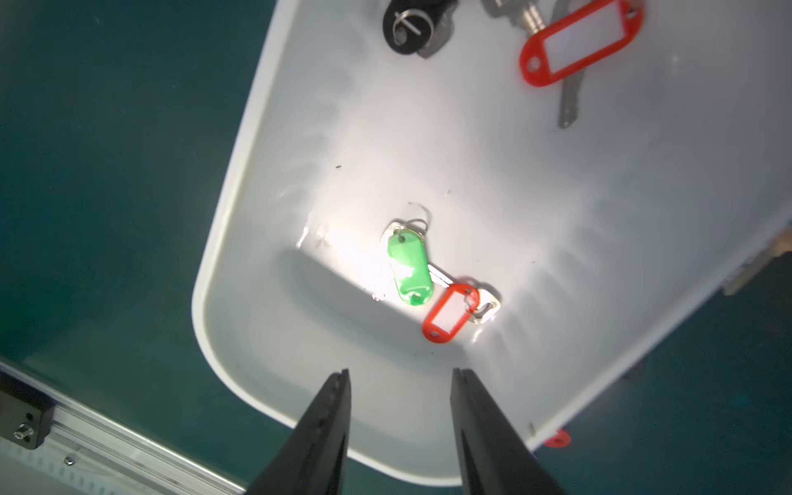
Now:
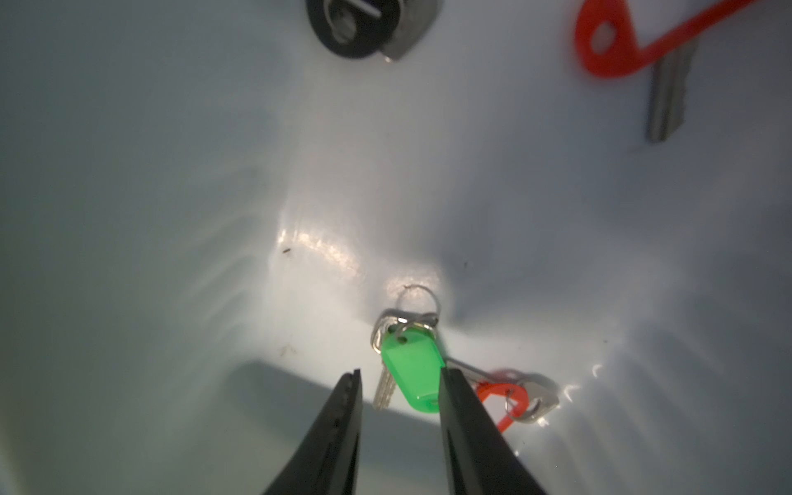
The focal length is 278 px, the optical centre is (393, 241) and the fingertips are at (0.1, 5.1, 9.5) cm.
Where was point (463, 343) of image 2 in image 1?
[441, 251]
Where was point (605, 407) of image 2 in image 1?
[528, 308]
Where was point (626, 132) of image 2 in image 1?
[546, 120]
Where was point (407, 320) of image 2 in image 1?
[406, 227]
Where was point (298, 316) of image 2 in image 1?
[334, 218]
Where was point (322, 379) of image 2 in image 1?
[341, 270]
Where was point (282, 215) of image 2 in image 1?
[341, 141]
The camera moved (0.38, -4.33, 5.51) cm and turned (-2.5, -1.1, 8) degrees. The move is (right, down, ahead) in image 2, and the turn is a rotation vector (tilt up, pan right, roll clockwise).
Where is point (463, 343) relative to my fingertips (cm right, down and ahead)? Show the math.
Match in image 1: (441, 251)
Lens distortion: small
Corrected for the turn = (441, 251) rotated by (2.5, 1.1, -8) degrees = (447, 232)
Shift in y = 232 − 343 = -111 px
Pixels from centre = 232 − 241 = -9 px
Depth = (focal length × move down − pixels from centre × move ahead) ÷ shift = (278 × (-4.33) − (-9) × 5.51) ÷ (-111) = (-1203.74 − (-49.59)) ÷ (-111) = -1154.15 ÷ (-111) = 10.4 cm
Right of the camera ≈ 2.6 cm
Down from the camera ≈ 3.6 cm
From the fingertips = (right, down, depth) − fingertips = (2.6, 3.6, 10.4) − (0.1, 5.1, 9.5) = (2.5, -1.5, 0.9) cm
Between the fingers? maybe
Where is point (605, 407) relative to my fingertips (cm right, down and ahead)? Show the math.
Match in image 1: (528, 308)
Lens distortion: small
Corrected for the turn = (528, 308) rotated by (2.5, 1.1, -8) degrees = (541, 276)
Shift in y = 276 − 407 = -131 px
Pixels from centre = 276 − 241 = 35 px
Depth = (focal length × move down − pixels from centre × move ahead) ÷ shift = (278 × (-4.33) − 35 × 5.51) ÷ (-131) = (-1203.74 − 192.85) ÷ (-131) = -1396.59 ÷ (-131) = 10.7 cm
Right of the camera ≈ 8.2 cm
Down from the camera ≈ 6.0 cm
From the fingertips = (right, down, depth) − fingertips = (8.2, 6.0, 10.7) − (0.1, 5.1, 9.5) = (8.1, 0.9, 1.2) cm
Between the fingers? no
